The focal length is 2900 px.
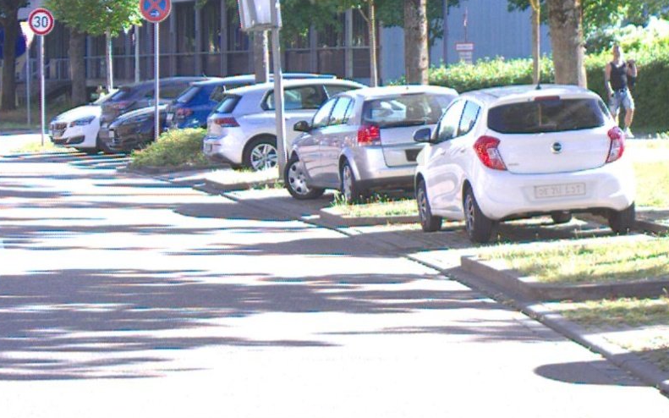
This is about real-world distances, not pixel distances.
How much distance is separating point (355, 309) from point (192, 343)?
117 inches

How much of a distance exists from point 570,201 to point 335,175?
11.4 meters

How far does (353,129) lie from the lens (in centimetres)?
3722

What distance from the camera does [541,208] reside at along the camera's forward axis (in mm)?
27718

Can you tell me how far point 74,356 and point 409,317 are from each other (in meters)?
3.87

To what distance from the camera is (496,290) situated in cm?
2236

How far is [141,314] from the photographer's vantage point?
19.6m

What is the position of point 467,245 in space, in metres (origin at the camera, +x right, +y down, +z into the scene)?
(1.30, 0.35, 28.39)

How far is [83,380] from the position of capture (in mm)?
15216

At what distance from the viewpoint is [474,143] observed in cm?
2899

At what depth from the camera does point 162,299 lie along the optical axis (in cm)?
2086

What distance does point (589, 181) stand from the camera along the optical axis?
91.0 ft

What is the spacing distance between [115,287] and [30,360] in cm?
608

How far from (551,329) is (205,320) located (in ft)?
7.54

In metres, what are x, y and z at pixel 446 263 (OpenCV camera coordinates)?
(0.99, 0.48, 25.76)

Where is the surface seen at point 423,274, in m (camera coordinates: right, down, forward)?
(0.74, 0.54, 24.26)

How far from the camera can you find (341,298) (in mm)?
21426

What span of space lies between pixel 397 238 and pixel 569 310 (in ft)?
32.9
